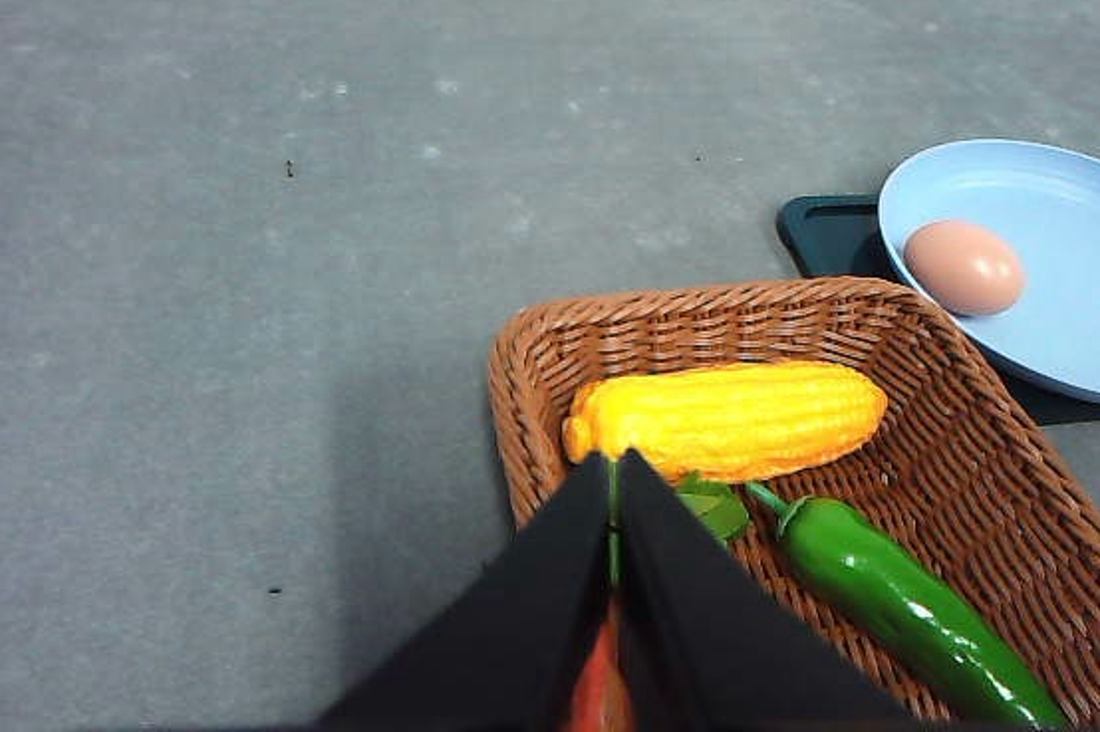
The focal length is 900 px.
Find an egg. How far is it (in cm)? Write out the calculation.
Pixel: (963, 264)
Endpoints: (926, 226), (1006, 306)
Apparent size = √((1006 - 926)² + (306 - 226)²) = 113 px
Actual size ≈ 5.6 cm
Depth = focal length · actual size / apparent size = 900 · 5.6 / 113 = 44.6 cm
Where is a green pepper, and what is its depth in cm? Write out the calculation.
Pixel: (848, 562)
Endpoints: (877, 640), (932, 575)
Apparent size = √((932 - 877)² + (640 - 575)²) = 85 px
Actual size ≈ 2.9 cm
Depth = focal length · actual size / apparent size = 900 · 2.9 / 85 = 30.7 cm
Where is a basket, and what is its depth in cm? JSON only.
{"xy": [960, 475], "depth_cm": 35.5}
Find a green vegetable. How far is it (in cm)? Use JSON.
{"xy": [711, 502], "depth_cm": 27.7}
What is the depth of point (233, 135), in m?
0.518
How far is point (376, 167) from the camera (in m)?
0.514
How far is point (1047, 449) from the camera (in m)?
0.336
